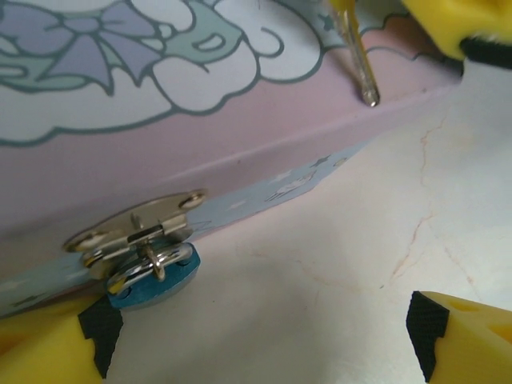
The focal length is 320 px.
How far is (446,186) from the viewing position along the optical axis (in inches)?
6.67

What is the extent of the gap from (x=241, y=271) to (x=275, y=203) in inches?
1.15

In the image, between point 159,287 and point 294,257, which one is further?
point 294,257

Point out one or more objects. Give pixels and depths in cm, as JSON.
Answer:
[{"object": "slim silvery metal key", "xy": [358, 58], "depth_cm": 6.3}, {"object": "small teal-bodied padlock", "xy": [153, 278], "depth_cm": 8.5}]

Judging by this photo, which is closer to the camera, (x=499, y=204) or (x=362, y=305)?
(x=362, y=305)

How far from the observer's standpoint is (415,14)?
0.219 ft

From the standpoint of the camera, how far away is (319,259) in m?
0.129

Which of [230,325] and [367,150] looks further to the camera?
[367,150]

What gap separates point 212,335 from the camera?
4.16 inches

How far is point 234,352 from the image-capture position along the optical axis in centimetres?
10.6

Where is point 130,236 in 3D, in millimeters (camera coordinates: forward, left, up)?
(66, 26, -9)

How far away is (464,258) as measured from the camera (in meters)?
0.154

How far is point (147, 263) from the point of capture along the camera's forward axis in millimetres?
78

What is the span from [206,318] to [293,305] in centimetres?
3.3

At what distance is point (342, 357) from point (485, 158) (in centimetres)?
15.4

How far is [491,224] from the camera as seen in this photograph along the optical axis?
0.170m

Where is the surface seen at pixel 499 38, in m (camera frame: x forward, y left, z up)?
(0.065, -0.051, 0.032)
